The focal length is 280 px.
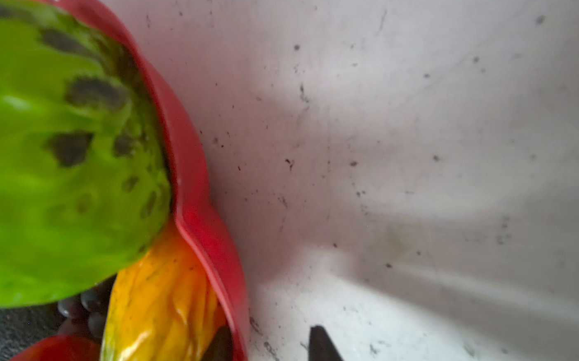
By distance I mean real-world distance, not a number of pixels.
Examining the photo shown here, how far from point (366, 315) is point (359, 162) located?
0.058 meters

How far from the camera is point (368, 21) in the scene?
0.082 meters

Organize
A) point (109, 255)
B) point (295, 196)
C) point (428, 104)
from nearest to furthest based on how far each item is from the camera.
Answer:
point (109, 255)
point (428, 104)
point (295, 196)

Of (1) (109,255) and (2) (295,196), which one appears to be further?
(2) (295,196)

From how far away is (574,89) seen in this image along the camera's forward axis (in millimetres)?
66

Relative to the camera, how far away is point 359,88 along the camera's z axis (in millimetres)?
89

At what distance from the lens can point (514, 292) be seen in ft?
0.272

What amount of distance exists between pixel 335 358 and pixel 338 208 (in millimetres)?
46

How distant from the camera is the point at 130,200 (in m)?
0.061

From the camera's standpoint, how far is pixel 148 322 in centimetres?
8.6

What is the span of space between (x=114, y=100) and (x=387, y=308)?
0.107 metres

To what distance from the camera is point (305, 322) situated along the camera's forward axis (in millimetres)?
130

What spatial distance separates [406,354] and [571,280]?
0.056 m

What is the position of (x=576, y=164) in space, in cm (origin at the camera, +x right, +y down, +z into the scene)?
(6.6, -0.4, 6.9)

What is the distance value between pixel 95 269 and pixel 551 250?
0.112 m

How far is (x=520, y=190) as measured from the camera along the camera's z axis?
0.076 metres

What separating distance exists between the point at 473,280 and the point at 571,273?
2.1 centimetres

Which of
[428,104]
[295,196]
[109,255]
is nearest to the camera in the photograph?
[109,255]

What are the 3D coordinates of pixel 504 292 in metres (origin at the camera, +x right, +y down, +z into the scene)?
(0.061, 0.030, 0.084)

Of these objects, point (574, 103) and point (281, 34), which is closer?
point (574, 103)

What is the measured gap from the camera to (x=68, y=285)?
0.058 m

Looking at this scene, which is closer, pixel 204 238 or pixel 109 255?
pixel 109 255

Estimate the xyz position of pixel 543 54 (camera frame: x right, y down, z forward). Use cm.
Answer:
(5.7, -2.6, 6.7)
